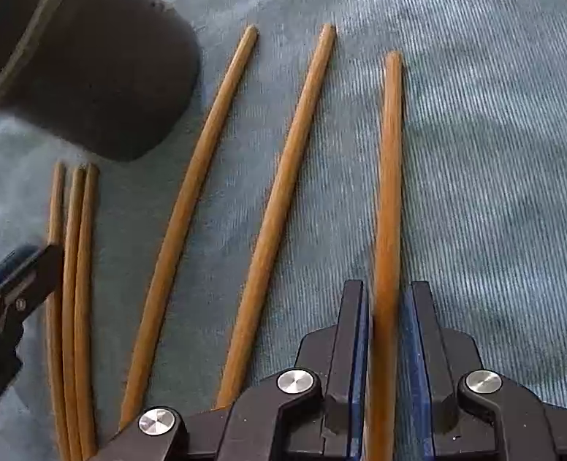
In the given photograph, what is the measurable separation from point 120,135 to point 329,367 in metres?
0.130

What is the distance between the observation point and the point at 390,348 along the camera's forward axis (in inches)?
4.87

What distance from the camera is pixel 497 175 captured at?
119mm

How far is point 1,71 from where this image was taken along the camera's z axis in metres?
0.116

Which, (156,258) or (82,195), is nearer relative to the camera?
(156,258)

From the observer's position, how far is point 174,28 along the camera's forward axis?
0.169m

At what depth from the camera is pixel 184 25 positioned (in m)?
0.178

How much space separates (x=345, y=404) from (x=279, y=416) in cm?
1.3

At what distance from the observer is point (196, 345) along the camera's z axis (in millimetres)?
160

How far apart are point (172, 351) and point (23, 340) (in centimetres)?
12.0

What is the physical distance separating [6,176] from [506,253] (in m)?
0.286

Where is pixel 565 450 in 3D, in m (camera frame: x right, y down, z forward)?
(0.046, 0.041, 0.060)

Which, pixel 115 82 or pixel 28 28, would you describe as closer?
pixel 28 28

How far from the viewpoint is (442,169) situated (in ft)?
0.419

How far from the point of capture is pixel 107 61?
0.467ft

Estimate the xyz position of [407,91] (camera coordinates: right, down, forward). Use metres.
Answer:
(0.040, -0.045, 0.137)

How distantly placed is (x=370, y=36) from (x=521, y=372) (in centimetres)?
12.2

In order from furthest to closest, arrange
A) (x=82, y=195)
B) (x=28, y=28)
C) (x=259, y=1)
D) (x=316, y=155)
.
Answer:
(x=82, y=195) > (x=259, y=1) > (x=316, y=155) > (x=28, y=28)

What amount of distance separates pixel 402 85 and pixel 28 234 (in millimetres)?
213

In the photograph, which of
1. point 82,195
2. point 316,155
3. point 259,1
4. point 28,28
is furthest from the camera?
point 82,195

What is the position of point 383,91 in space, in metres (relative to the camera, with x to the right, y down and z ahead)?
(0.032, -0.046, 0.141)

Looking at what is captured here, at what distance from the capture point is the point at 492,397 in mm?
72

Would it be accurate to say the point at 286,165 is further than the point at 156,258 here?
No
